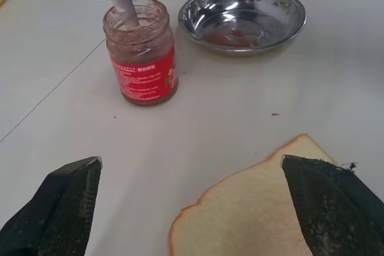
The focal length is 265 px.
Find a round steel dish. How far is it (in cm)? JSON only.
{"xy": [242, 18], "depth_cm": 33.0}
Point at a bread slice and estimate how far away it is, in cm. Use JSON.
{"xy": [257, 240], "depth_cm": 17.1}
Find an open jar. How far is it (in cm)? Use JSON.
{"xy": [141, 53], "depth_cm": 20.9}
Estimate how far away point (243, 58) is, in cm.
29.0
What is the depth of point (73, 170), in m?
0.079
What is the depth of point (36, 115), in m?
0.269
